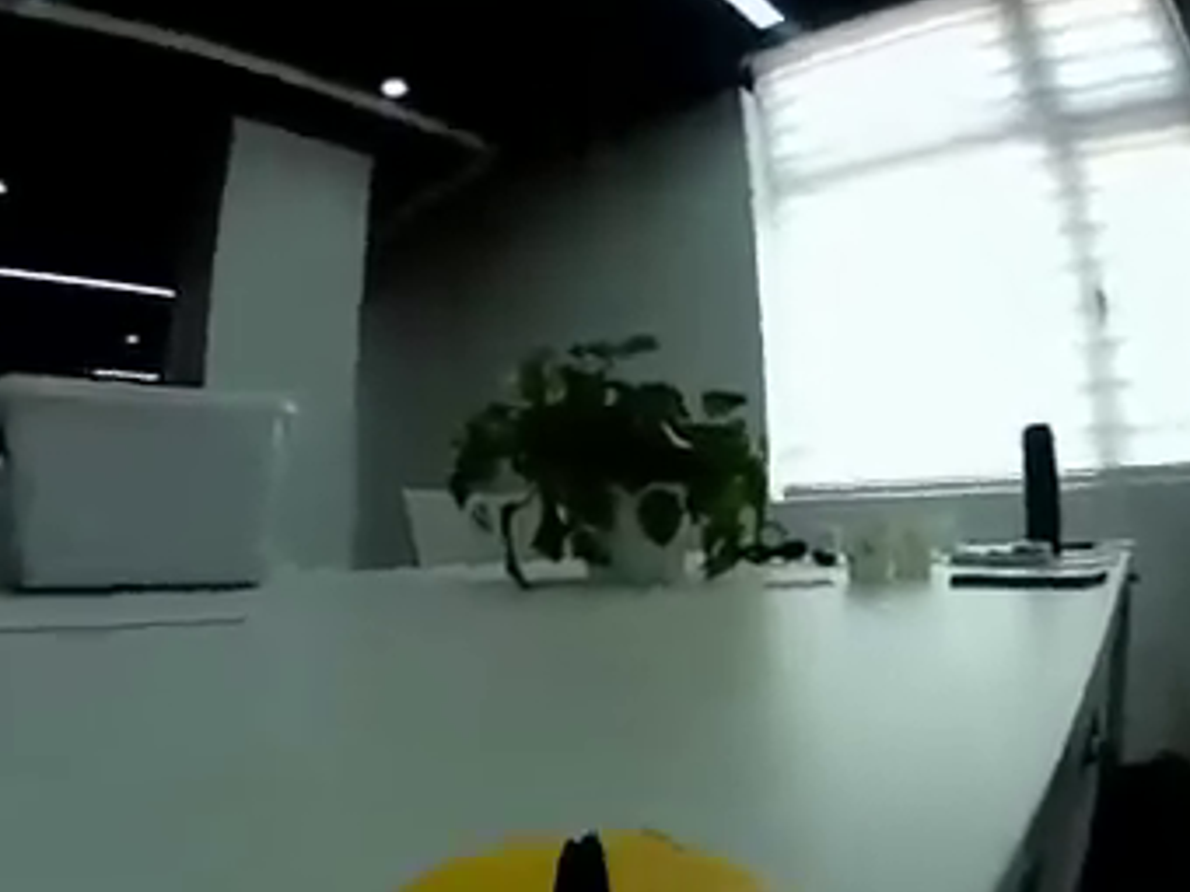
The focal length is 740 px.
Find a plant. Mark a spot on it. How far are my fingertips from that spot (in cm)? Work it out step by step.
Where the fingertips would meet: at (568, 764), depth ≈ 12.4 cm
Plant: at (579, 439), depth ≈ 94.2 cm
Ahead = object depth - fingertip depth = 94.2 - 12.4 = 81.8 cm
Right of the fingertips ≈ -0.2 cm
Down from the fingertips ≈ -10.2 cm
Total distance = √(ahead² + right² + down²) = √(81.8² + (-0.2)² + (-10.2)²) = 82.4 cm
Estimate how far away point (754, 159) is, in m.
2.612
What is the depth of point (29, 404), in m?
0.641
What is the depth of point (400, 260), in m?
4.124
